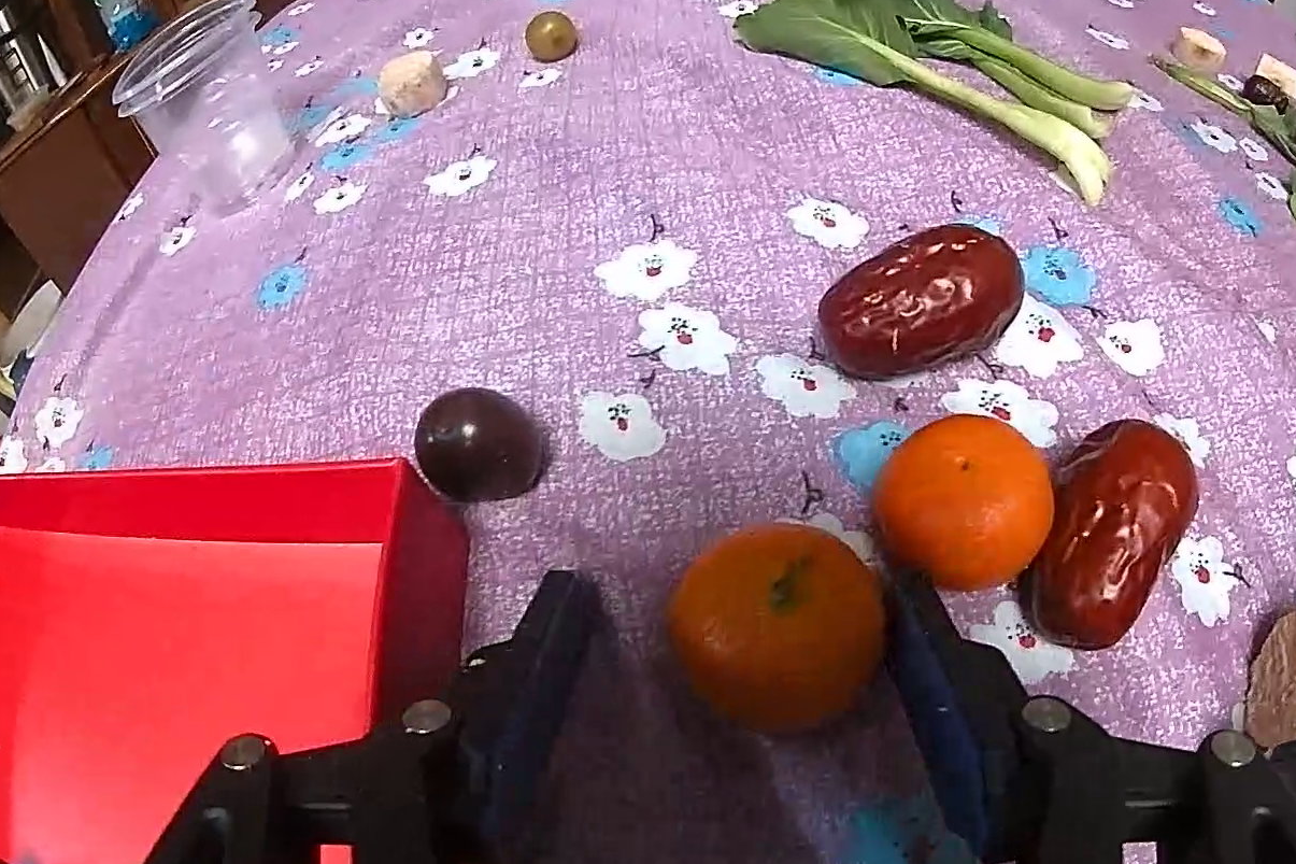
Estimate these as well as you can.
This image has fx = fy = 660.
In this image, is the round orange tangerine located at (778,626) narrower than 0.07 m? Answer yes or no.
yes
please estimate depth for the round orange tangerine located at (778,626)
~9.5 cm
